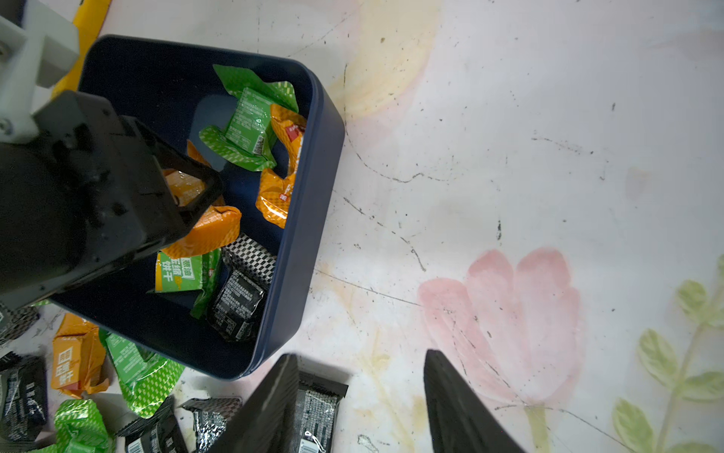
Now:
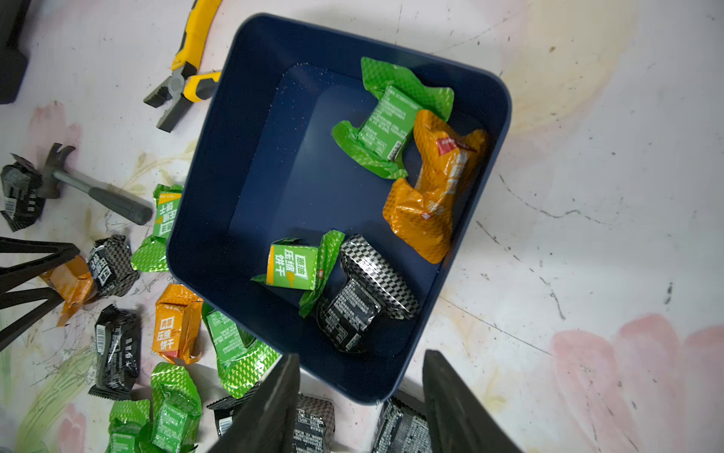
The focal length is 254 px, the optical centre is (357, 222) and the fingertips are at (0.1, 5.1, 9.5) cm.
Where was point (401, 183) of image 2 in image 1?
[265, 172]
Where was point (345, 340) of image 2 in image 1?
[235, 330]
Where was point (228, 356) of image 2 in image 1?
[129, 374]
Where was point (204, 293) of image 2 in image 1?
[96, 315]
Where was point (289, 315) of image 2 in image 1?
[186, 320]
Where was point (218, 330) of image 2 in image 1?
[117, 350]
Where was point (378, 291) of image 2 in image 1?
[259, 277]
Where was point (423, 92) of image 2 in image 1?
[269, 88]
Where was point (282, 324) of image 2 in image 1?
[179, 330]
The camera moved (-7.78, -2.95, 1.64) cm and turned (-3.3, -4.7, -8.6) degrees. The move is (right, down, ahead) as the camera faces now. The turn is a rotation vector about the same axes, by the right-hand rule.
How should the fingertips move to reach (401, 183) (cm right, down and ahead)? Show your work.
In image 1: (265, 172)
Lens distortion: small
With the camera's turn undone = (265, 172) rotated by (3.3, 4.7, 8.6) degrees = (296, 146)
Parallax in x = 296 − 401 = -105 px
Pixels from centre = 296 − 357 = -61 px
Depth = (focal length × move right − pixels from centre × move ahead) / parallax = (254 × (-7.78) − (-61) × 1.64) / (-105) = (-1976.12 − (-100.04)) / (-105) = -1876.08 / (-105) = 17.9 cm
Right of the camera = (x − centre x) × depth / focal length = (401 − 357) × 17.9 / 254 = 3.1 cm
Down from the camera = (y − centre y) × depth / focal length = (183 − 222) × 17.9 / 254 = -2.7 cm
Offset = (right, down, depth) − fingertips = (3.1, -2.7, 17.9) − (0.1, 5.1, 9.5) = (3.0, -7.8, 8.4) cm
Would the fingertips close on that exact spot? no
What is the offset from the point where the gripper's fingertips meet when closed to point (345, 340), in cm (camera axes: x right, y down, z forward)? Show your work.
In image 1: (235, 330)
Lens distortion: small
With the camera's turn undone = (235, 330) rotated by (3.3, 4.7, 8.6) degrees = (249, 293)
Parallax in x = 249 − 345 = -96 px
Pixels from centre = 249 − 357 = -108 px
Depth = (focal length × move right − pixels from centre × move ahead) / parallax = (254 × (-7.78) − (-108) × 1.64) / (-96) = (-1976.12 − (-177.12)) / (-96) = -1799 / (-96) = 18.7 cm
Right of the camera ≈ -0.9 cm
Down from the camera ≈ 8.2 cm
Offset = (right, down, depth) − fingertips = (-0.9, 8.2, 18.7) − (0.1, 5.1, 9.5) = (-1.0, 3.1, 9.2) cm
Would the fingertips close on that exact spot? no
